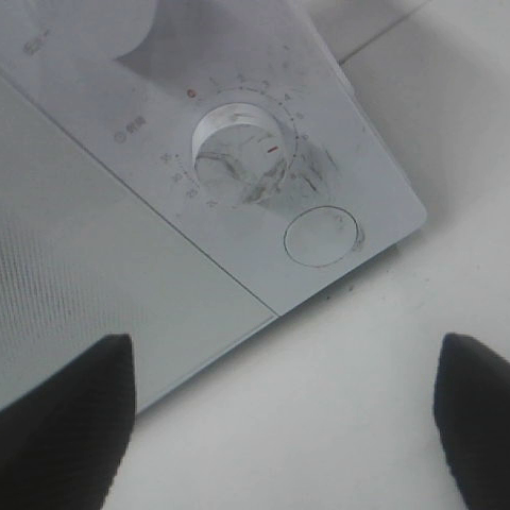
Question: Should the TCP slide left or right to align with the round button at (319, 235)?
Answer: right

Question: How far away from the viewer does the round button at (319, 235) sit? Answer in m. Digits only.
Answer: 0.250

